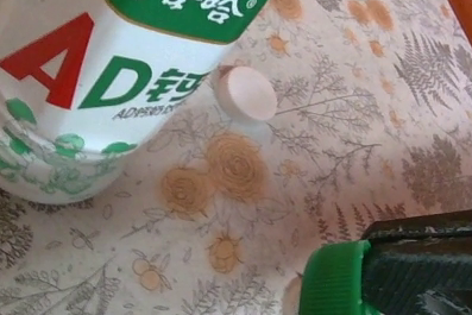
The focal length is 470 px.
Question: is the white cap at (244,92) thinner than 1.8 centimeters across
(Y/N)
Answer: N

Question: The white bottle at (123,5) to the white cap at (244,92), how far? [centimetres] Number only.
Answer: 18.7

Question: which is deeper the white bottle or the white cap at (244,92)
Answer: white cap

